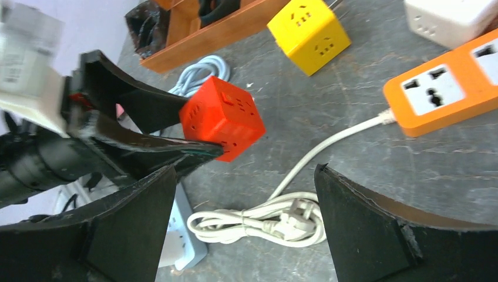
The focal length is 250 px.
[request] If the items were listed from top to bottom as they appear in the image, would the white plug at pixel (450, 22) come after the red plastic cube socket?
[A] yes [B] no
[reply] [B]
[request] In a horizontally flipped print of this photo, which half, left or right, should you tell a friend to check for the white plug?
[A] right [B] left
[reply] [B]
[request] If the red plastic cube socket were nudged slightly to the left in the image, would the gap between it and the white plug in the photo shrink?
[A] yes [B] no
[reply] [B]
